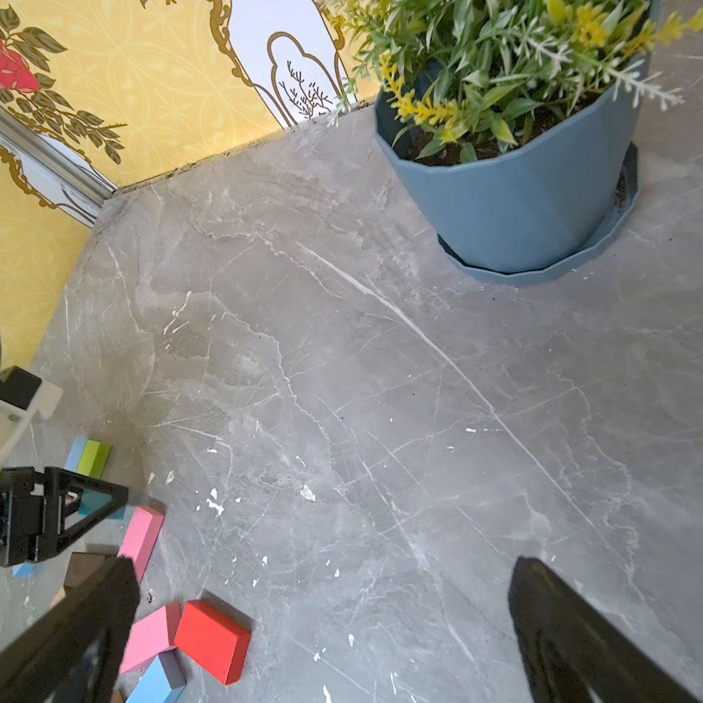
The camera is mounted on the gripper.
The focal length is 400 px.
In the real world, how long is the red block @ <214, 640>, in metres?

0.060 m

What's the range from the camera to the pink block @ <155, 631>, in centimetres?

32.5 cm

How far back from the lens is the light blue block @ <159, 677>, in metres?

0.307 m

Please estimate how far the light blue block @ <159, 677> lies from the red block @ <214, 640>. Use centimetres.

6.0 cm

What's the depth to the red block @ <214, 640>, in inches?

11.5 in

